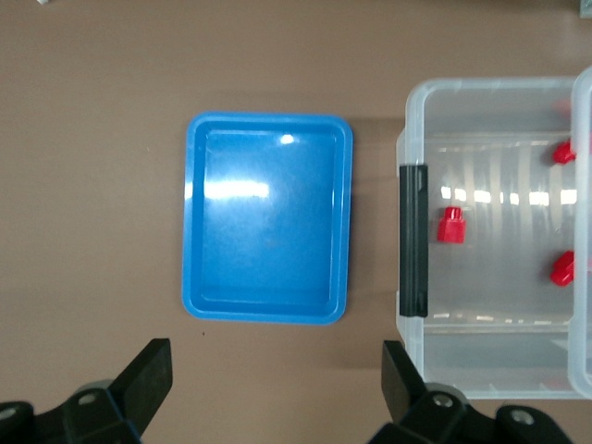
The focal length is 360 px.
How far is pixel (222, 310) from where the picture was taken?
1. 8 in 2. 23 in 3. 12 in 4. 16 in
2
Identify the one closer to the camera: pixel (388, 390) or pixel (538, 378).
1. pixel (388, 390) 2. pixel (538, 378)
1
distance from camera to pixel (279, 410)?
1. 24 in 2. 14 in
1
